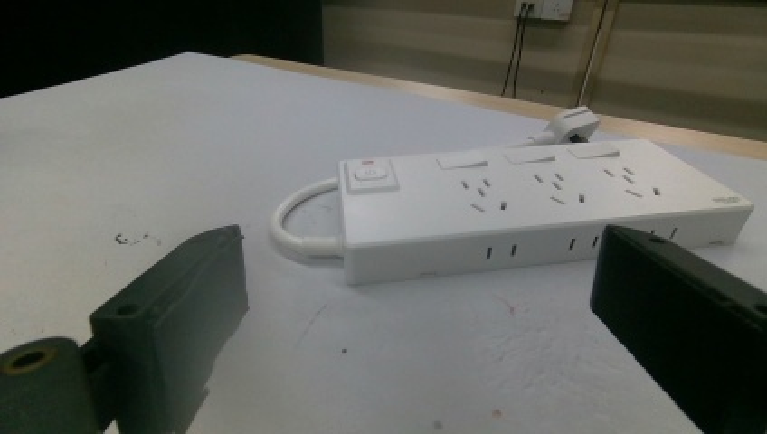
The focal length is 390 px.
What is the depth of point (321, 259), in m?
0.208
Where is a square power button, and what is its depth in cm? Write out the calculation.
Location: (368, 174)
Edge pixels: (344, 176), (395, 176)
Apparent size = 395 − 344 = 51 px
Actual size ≈ 2.9 cm
Distance = focal length × actual size ÷ apparent size = 390 × 2.9 ÷ 51 = 22.2 cm
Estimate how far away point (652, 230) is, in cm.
20.1
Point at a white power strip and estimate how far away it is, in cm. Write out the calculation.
Location: (494, 208)
Edge pixels: (342, 223), (730, 189)
Apparent size = √((730 − 342)² + (223 − 189)²) = 389 px
Actual size ≈ 21.1 cm
Distance = focal length × actual size ÷ apparent size = 390 × 21.1 ÷ 389 = 21.2 cm
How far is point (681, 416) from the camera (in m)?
0.137
